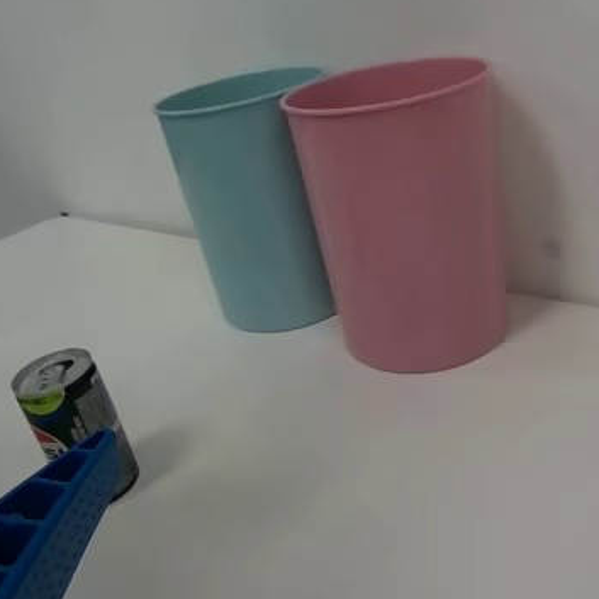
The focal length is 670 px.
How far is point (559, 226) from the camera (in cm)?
57.6
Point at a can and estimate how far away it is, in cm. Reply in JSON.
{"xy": [77, 421], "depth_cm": 43.3}
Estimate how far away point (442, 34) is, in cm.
56.6
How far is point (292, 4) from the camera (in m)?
0.651
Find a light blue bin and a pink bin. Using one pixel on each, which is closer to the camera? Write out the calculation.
Light blue bin: pixel (257, 199), depth ≈ 58.3 cm
Pink bin: pixel (408, 211), depth ≈ 48.1 cm
Comparison: 48.1 < 58.3
Closer to the camera: pink bin
